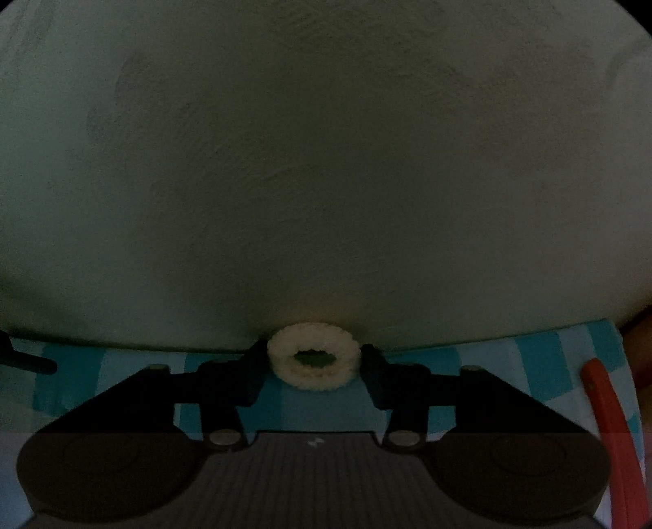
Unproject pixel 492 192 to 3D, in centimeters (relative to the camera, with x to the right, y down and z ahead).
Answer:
(5.2, -2.6, 7.6)

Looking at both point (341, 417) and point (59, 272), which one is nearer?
point (59, 272)

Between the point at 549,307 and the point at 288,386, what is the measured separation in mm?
171

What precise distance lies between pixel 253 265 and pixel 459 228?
69mm

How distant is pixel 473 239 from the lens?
0.094m

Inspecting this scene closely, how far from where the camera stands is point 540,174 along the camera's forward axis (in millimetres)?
69

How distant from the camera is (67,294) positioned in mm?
109

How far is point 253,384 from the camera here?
0.107 metres

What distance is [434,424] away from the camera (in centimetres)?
15.1

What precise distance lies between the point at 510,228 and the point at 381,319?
0.074 m

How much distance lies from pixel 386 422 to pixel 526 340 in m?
0.131

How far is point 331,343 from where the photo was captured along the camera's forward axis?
0.139 metres

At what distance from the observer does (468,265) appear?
4.26 inches

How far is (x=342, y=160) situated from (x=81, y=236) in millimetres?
88

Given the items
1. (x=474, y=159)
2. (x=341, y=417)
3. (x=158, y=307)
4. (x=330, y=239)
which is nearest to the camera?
(x=474, y=159)

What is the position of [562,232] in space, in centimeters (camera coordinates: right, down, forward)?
(10.0, -1.9, 9.2)

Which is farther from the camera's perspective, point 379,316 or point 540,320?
point 540,320

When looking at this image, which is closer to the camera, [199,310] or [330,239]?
[330,239]

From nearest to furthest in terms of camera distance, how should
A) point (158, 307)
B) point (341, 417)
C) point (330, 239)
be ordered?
1. point (330, 239)
2. point (158, 307)
3. point (341, 417)

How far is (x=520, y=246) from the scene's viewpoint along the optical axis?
99mm

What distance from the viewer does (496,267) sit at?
111 mm

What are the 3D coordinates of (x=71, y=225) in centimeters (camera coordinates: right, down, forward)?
(-8.0, -1.8, 7.5)
